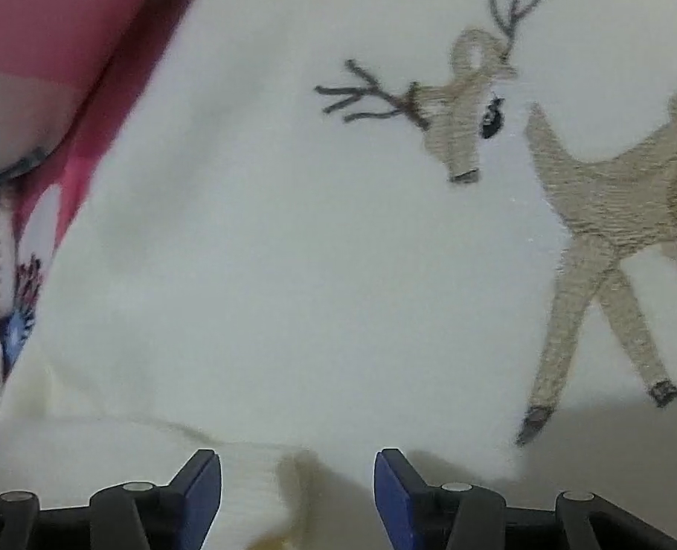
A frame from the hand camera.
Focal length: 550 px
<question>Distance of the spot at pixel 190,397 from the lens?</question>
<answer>Around 23.8 centimetres</answer>
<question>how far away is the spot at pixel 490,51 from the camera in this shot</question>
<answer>Around 19.0 centimetres</answer>
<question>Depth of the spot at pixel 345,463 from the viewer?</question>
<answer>Around 19.0 centimetres</answer>
